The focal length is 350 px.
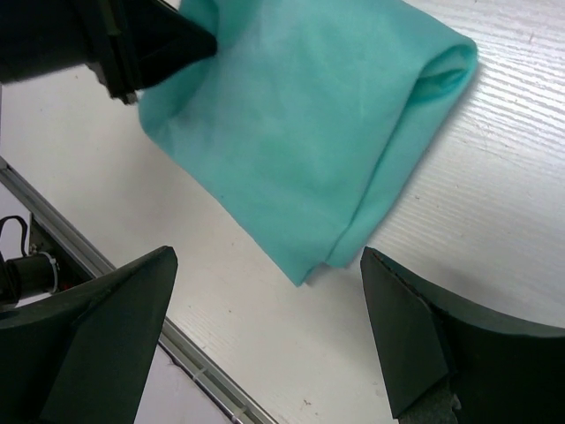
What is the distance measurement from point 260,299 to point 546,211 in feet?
0.740

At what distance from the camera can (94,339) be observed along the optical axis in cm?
8.6

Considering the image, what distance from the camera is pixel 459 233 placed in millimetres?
218

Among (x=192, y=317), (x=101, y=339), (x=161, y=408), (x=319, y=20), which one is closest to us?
(x=101, y=339)

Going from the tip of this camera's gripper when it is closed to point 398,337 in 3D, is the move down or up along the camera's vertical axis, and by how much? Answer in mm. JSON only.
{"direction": "down", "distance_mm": 20}

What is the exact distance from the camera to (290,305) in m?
0.301

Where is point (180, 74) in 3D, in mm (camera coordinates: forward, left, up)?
(297, 88, 123)

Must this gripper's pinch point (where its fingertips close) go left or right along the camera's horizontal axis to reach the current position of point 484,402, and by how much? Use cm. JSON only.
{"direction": "right", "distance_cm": 4.4}

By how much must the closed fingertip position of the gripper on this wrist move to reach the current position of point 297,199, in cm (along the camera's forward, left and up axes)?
(10.6, -1.7, 3.0)

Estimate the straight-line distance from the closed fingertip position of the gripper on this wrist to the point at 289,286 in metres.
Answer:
0.156

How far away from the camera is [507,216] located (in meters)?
0.202

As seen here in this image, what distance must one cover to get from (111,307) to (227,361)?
0.950 ft

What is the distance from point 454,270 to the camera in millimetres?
222

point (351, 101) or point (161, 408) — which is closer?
point (351, 101)

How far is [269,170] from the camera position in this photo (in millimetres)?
269

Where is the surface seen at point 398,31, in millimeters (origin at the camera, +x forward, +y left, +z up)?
(201, -68, 109)

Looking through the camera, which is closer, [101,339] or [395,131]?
[101,339]

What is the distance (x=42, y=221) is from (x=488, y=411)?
0.652 meters

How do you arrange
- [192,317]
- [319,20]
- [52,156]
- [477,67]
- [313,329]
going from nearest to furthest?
[477,67] < [319,20] < [313,329] < [192,317] < [52,156]

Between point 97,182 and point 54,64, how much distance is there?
27.5 cm

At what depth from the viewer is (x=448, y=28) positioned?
196 mm

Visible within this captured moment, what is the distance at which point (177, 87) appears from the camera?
0.995 ft

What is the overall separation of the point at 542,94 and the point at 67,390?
0.799 feet

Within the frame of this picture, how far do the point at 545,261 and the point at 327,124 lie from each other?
15.5 centimetres

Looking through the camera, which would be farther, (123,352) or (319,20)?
(319,20)

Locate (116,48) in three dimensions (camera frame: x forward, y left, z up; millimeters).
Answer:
(223, 109, 110)

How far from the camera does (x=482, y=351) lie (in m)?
0.061
